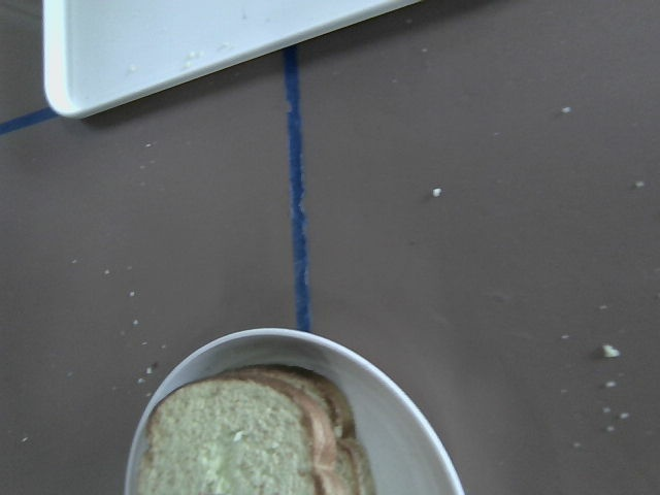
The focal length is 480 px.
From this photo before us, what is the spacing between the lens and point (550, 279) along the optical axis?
22.5cm

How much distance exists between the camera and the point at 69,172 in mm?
362

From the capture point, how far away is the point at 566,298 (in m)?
0.222

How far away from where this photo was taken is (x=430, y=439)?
0.221m

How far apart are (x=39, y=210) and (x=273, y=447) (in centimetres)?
28.0

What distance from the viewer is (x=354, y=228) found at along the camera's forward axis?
26.6 cm

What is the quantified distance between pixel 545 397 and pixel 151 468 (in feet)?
0.644

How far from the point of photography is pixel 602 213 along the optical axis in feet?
0.714

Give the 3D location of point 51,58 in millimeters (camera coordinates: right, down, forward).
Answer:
(-215, -144, 364)

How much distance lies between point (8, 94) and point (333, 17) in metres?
0.301

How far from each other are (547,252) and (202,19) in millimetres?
259

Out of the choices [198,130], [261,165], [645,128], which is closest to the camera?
[645,128]

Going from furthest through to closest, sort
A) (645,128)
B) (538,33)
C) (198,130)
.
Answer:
(198,130)
(538,33)
(645,128)

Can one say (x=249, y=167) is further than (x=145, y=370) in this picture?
No

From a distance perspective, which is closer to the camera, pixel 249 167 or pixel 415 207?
pixel 415 207

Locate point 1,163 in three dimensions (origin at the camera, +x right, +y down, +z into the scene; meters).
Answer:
(-0.275, -0.069, 0.396)

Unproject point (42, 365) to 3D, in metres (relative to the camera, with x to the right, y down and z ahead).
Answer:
(-0.218, 0.090, 0.359)

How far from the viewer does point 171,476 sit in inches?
9.19

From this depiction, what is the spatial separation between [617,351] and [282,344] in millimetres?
161

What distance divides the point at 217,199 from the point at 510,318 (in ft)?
0.615

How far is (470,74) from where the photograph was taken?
0.245 m

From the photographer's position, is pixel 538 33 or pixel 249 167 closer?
pixel 538 33

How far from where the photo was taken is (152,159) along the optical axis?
329mm
